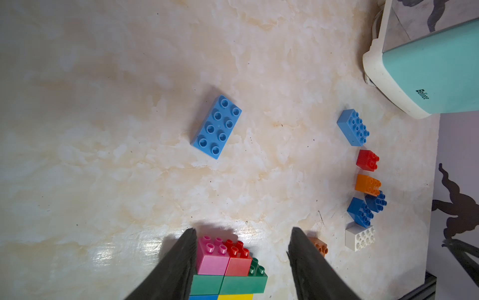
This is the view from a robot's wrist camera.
Q: If you number the objects in this photo along a horizontal line so that the pink brick near column 212, row 256 gets a larger number than the orange brick near column 368, row 184, do you start counting from the left or right? Format: JSON
A: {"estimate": "right"}
Q: In a mirrored copy of the camera image, which side of the orange brick near column 368, row 184 would the pink brick near column 212, row 256 appear on: right or left? Format: JSON
A: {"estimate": "right"}
